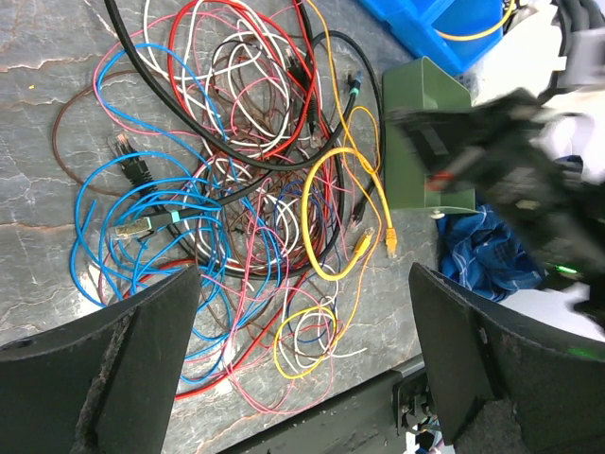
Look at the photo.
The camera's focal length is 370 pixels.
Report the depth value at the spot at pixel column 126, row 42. 23.7 cm.
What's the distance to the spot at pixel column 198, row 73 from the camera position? 29.1 cm.
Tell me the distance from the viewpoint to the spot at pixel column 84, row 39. 23.5 cm.
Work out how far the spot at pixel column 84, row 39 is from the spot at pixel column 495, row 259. 64.7 cm.
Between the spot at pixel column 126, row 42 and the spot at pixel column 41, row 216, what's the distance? 12.2 cm.
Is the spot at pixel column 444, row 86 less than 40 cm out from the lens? Nope.
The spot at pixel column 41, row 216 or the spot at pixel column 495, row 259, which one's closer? The spot at pixel column 41, row 216.
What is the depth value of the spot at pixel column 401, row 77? 48.4 cm.
